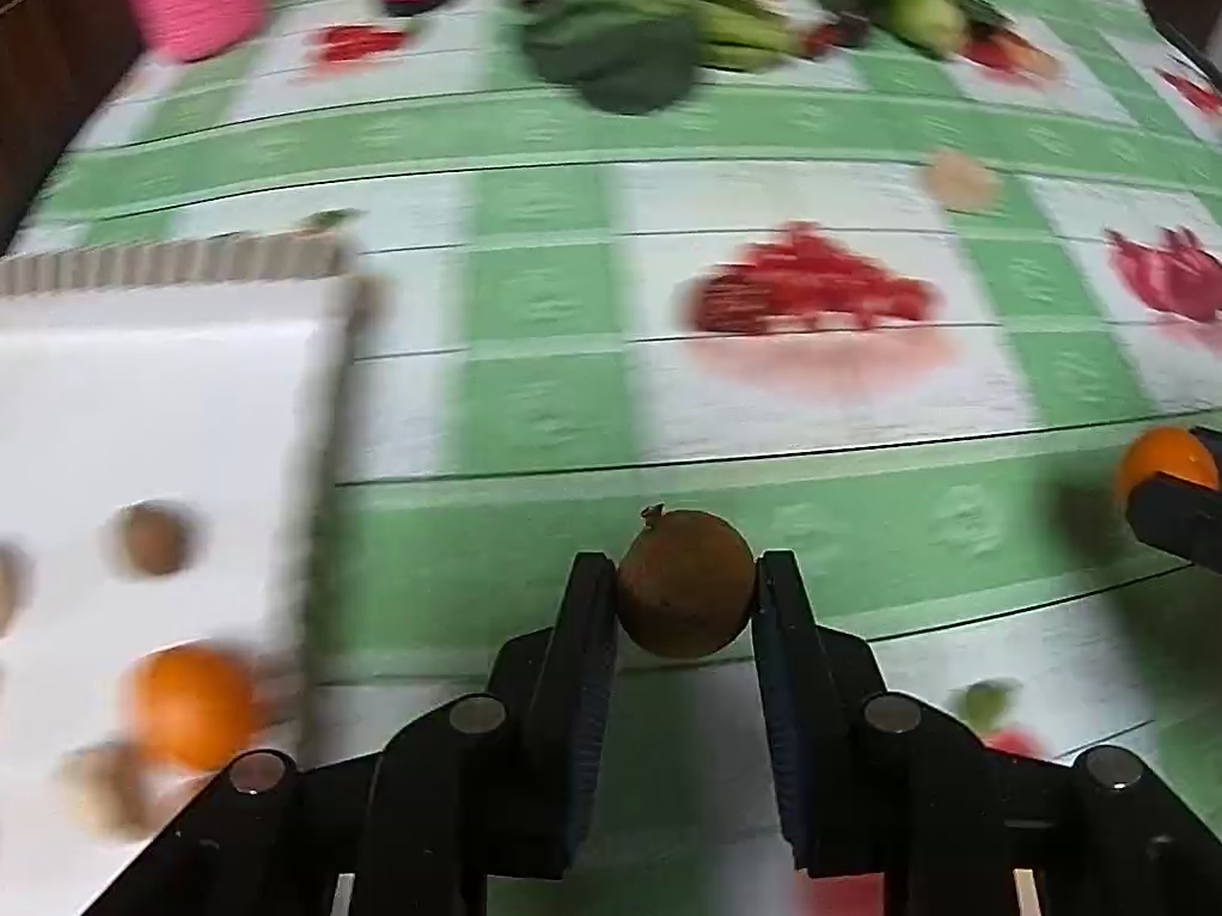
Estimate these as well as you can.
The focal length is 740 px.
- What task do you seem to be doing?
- Picking and placing small round produce
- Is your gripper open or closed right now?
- It is closed around an object.
- 0.009 m of clearance, enough for the brown round fruit at (685, 582)? True or false?
- false
- Between the tabletop at (958, 559) and the orange at (1161, 465), which is at greater depth?
- the tabletop
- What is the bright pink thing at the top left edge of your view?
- A pink object with a textured surface
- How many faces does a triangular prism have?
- Five
